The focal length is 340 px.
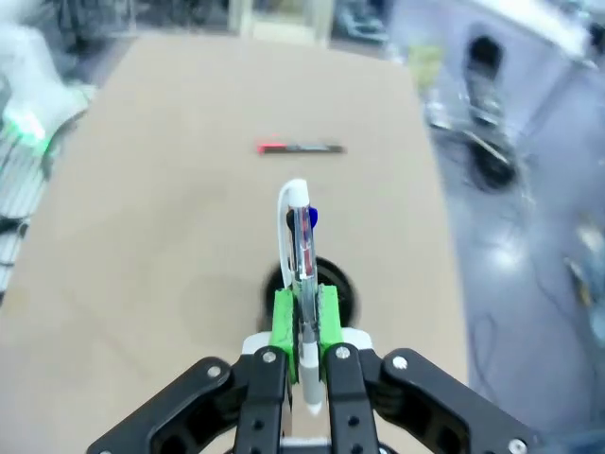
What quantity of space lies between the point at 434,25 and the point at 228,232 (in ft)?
10.725

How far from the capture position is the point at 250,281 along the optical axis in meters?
0.385

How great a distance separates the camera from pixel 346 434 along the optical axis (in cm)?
7.1

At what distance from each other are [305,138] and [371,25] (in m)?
1.490

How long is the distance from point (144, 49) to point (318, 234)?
529 mm

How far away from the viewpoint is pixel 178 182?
0.435 meters

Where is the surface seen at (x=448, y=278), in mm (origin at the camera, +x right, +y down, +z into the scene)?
(192, 59, 423)

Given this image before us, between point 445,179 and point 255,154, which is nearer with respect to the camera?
point 255,154

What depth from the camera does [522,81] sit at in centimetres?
220.8

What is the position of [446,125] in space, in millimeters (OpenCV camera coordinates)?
(848, -641, 1837)

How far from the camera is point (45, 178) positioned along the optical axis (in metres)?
0.540

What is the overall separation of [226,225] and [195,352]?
0.158 metres

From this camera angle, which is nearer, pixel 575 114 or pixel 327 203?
pixel 327 203

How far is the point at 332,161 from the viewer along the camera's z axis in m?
0.490

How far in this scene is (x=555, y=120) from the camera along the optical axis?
2377mm

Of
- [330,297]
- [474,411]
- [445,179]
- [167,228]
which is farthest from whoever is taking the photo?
[445,179]

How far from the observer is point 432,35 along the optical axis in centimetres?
267.9
